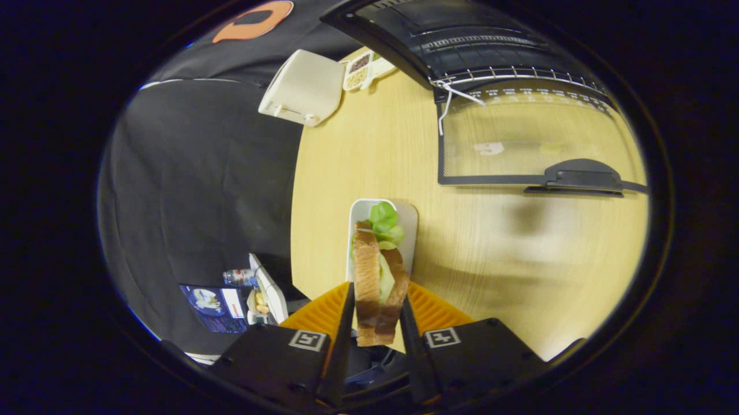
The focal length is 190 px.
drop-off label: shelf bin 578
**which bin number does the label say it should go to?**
bin 578

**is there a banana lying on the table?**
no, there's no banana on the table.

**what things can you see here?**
a sandwich with some lettuce, a white dish, an oven with its glass door open, a cream-colored appliance, a small divided dish and gripper fingers on a light wood table.

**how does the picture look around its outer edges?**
black, with a rounded fisheye border

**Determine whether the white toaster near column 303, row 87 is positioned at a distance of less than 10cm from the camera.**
no

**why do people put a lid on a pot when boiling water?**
it traps the heat so the water boils faster.

